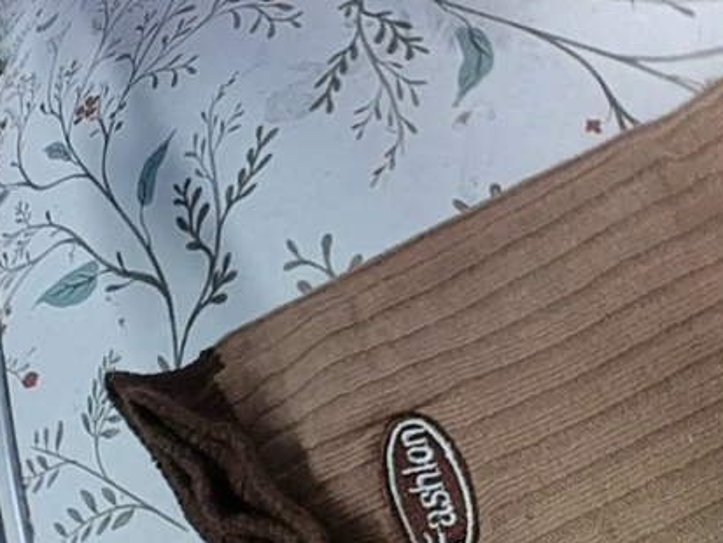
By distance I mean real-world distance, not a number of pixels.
<question>Give an estimate of the distance between the spot at 354,416 and the spot at 711,183. A rough figure will do. Write numbers in words.</question>
<answer>seventy-six millimetres</answer>
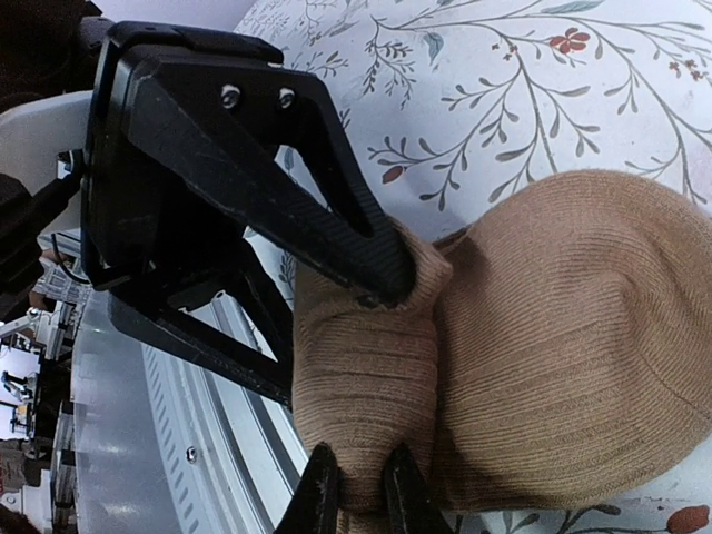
<question>Give an estimate of the distance between the spot at 452,265 and the spot at 553,432. A rough figure will do. Write numbers in words.</question>
<answer>fifty-six millimetres</answer>
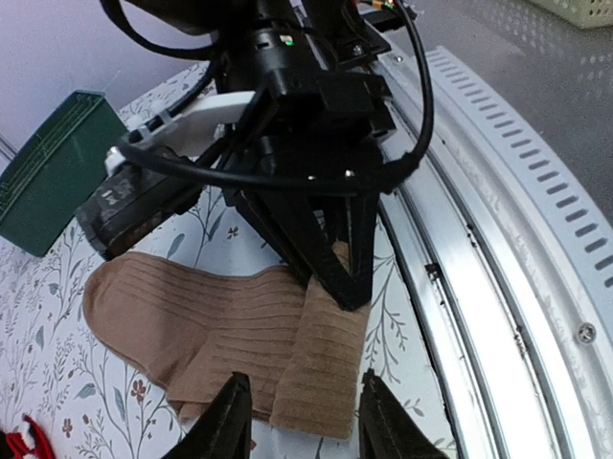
<question>Give an estimate of the distance between the spot at 285,384 and the spot at 200,23. A rough figure will do. Write numbers in words.</question>
<answer>one hundred seventy-four millimetres</answer>
